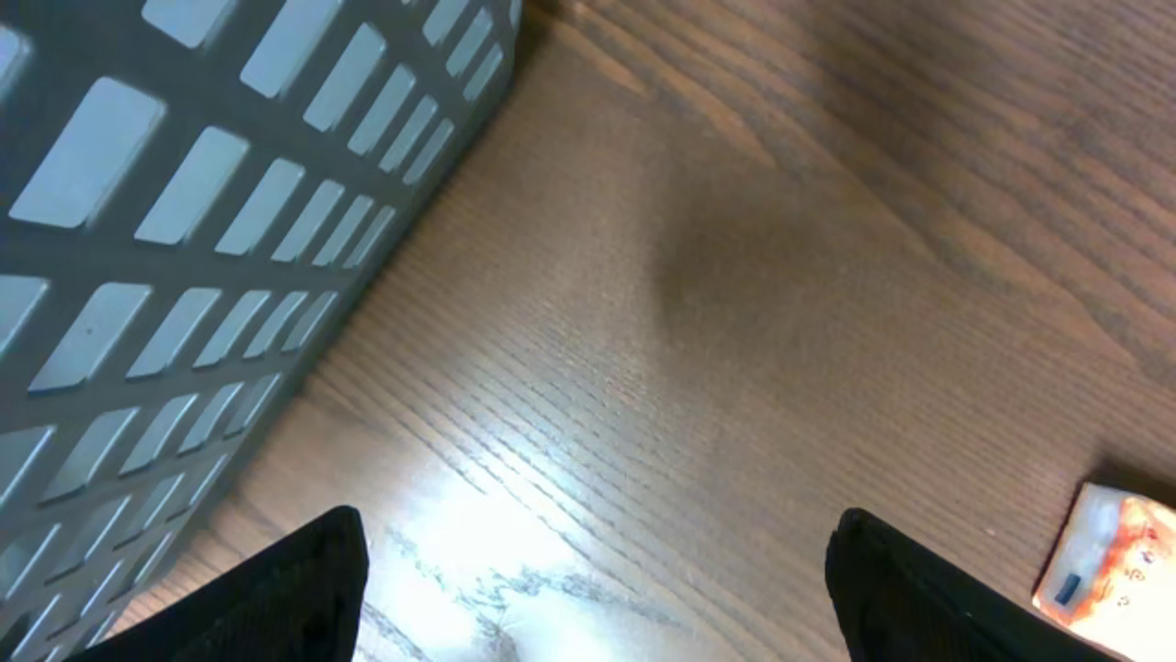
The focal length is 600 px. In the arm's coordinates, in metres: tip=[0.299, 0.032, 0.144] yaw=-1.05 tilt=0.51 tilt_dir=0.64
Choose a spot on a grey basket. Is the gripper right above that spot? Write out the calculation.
Grey basket: at (239, 131)
Where the gripper would land: (614, 429)
Offset right in the picture ≈ -0.071 m
Offset up in the picture ≈ 0.075 m
Picture right, in the arm's axes = (cos(yaw), sin(yaw)) = (cos(-1.05), sin(-1.05)) = (0.498, -0.867)
Picture up, in the arm's axes = (-sin(yaw), cos(yaw)) = (0.867, 0.498)
Move = offset right * picture right + offset up * picture up = -0.071 * (0.498, -0.867) + 0.075 * (0.867, 0.498) = (0.030, 0.099) m
Goal = tip + move = (0.299, 0.032) + (0.030, 0.099) = (0.329, 0.131) m
Distance to move = sqrt(0.030^2 + 0.099^2) = 0.103 m
Lined up (within 0.02 m)? 0.103 >= 0.02, so no
